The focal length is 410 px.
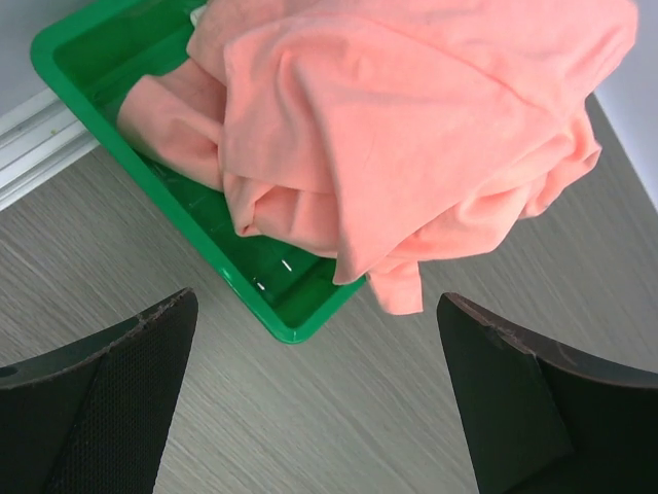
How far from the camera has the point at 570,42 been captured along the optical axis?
0.776ft

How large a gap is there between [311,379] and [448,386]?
0.147 m

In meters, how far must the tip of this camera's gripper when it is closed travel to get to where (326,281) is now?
0.167

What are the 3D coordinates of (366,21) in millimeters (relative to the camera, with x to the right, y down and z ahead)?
(20, -127, 223)

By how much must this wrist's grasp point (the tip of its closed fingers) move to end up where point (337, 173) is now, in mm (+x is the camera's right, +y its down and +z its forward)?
(8, -60, 71)

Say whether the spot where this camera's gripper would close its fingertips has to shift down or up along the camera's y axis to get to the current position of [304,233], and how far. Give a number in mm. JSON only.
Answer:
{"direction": "up", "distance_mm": 29}

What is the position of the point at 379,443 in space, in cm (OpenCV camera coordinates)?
(4.6, 17.9, 37.2)

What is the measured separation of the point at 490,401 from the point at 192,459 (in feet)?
0.935

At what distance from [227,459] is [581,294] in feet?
1.397

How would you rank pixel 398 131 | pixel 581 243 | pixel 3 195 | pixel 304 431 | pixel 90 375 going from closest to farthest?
pixel 90 375
pixel 398 131
pixel 3 195
pixel 304 431
pixel 581 243

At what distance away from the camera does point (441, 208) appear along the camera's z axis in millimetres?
228

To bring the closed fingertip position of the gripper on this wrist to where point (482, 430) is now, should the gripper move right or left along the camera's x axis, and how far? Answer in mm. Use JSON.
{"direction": "right", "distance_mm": 45}

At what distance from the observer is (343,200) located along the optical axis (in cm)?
22.2

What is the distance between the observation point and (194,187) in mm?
315

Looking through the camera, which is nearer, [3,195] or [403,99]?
[403,99]

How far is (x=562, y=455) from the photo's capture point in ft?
0.243

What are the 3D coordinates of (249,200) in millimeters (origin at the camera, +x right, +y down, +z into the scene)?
(-54, -33, 269)

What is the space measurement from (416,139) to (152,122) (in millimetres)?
171

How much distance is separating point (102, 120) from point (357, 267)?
0.176m

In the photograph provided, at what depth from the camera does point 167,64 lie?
0.301 m

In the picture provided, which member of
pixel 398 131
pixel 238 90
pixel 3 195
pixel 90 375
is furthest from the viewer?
pixel 3 195

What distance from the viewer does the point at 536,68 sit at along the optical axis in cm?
22.4

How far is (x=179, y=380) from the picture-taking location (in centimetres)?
13.0

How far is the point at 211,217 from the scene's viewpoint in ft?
1.046

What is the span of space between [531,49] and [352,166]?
0.411 ft

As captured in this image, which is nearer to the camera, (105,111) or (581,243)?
(105,111)

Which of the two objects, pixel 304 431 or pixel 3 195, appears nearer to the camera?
pixel 3 195
